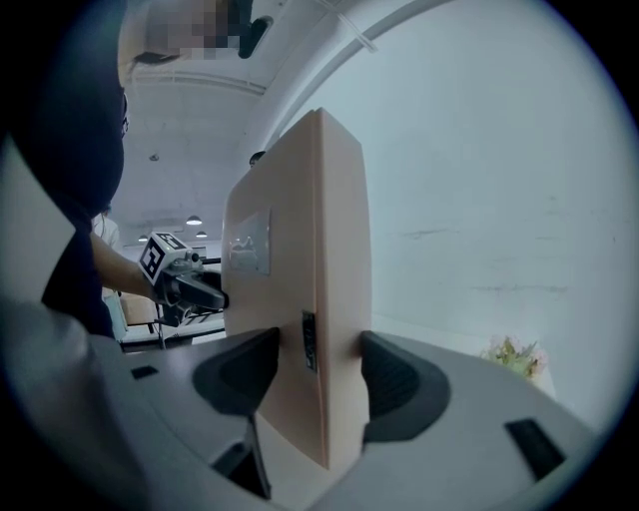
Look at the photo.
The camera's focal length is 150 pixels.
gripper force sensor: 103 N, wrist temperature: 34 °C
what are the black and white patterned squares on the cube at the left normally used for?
tracking position with a camera
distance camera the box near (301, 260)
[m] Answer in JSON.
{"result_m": 0.09}
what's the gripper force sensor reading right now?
103 N
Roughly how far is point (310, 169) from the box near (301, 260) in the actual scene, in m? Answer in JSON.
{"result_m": 0.06}
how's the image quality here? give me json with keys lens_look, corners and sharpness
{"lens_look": "wide fisheye", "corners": "dark", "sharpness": "a bit soft"}
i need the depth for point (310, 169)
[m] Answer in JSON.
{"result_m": 0.09}
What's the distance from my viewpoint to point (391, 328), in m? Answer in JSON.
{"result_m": 0.44}
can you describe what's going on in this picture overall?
a gripper with two dark pads is holding a peach-coloured, box-like object upright in front of a pale wall. on the left, someone in dark clothing is standing close by, with another gripper carrying a black and white marker cube. there are some flowers at the lower right and ceiling lights in the background.
